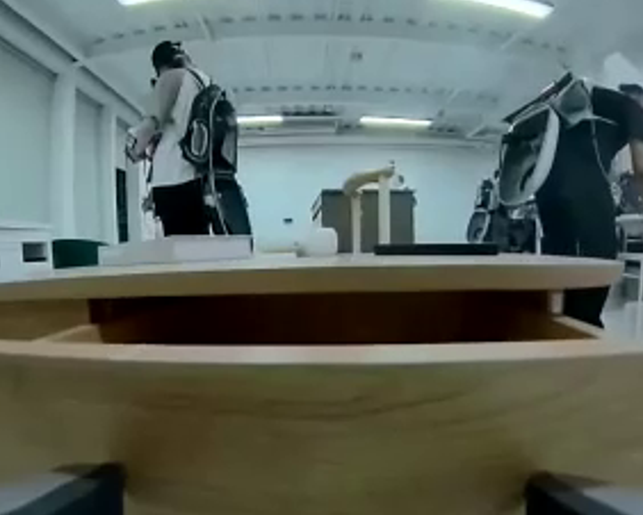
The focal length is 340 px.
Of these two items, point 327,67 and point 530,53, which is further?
point 327,67

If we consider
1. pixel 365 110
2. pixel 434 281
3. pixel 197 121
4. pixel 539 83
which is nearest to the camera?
pixel 434 281

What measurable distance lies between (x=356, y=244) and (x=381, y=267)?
3.441 ft

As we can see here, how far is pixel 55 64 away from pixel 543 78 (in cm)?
588.5

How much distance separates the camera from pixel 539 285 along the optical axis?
0.632ft

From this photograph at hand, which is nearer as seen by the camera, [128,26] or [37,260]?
[37,260]

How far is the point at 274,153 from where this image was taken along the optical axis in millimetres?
5955

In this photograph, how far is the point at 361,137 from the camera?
19.963 feet

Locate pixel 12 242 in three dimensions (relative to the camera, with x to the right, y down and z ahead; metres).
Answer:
(-2.115, -0.168, 1.922)

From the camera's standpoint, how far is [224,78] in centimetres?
457.7

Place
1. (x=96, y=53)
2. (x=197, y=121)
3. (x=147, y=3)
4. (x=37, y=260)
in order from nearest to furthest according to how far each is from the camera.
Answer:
1. (x=197, y=121)
2. (x=37, y=260)
3. (x=147, y=3)
4. (x=96, y=53)

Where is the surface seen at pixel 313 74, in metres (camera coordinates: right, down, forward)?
(-0.111, -2.566, 4.618)

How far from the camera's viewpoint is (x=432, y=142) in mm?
6168

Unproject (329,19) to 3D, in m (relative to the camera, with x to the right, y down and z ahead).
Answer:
(0.082, -2.552, 3.386)

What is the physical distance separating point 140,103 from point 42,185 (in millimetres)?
2194

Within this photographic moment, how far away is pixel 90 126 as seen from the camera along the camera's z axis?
4001 millimetres

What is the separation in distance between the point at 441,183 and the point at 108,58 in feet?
17.839

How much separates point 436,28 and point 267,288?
4.342m

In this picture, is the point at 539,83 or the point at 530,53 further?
the point at 539,83

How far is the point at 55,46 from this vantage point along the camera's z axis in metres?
2.863

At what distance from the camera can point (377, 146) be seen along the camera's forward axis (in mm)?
6085

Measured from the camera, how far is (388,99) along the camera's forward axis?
17.192 ft

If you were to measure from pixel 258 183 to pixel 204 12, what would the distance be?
3090 mm
